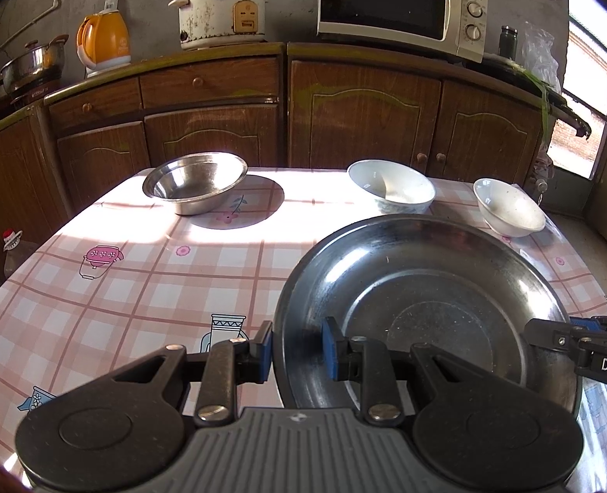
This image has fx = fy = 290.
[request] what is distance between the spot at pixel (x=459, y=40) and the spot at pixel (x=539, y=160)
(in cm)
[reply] Roughly 58 cm.
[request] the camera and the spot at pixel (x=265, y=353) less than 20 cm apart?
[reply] Yes.
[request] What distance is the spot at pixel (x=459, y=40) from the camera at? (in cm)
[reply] Roughly 55 cm.
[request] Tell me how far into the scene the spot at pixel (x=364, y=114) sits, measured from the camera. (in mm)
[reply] Roughly 645 mm.
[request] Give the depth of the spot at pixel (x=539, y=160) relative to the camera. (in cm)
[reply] Roughly 80 cm.
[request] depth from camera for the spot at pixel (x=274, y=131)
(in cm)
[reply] Roughly 69 cm.
